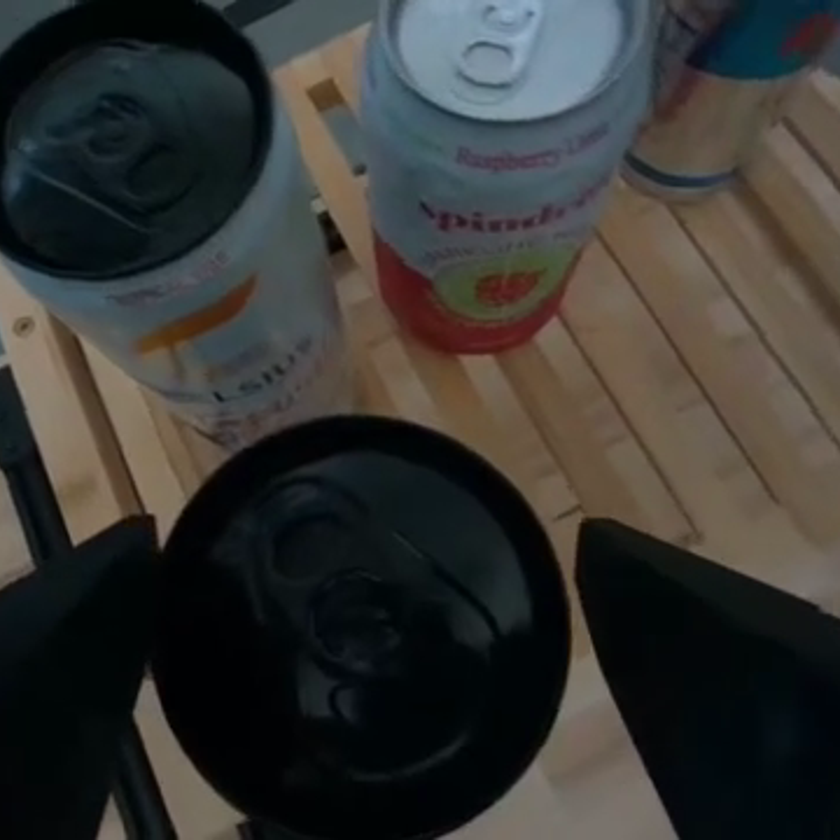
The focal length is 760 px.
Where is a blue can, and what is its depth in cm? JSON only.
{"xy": [738, 45], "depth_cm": 19.1}
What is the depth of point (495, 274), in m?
0.20
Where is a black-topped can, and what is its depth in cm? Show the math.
Position in the image: (131, 173)
Endpoints: (17, 274), (301, 175)
Size in the image = √((301 − 17)² + (274 − 175)²) = 301 px
Actual size ≈ 4.9 cm
Depth = focal length × actual size ÷ size in the image = 760 × 4.9 ÷ 301 = 12.4 cm
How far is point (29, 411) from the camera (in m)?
0.28
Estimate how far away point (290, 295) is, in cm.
14.2
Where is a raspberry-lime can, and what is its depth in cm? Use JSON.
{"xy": [505, 80], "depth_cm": 15.1}
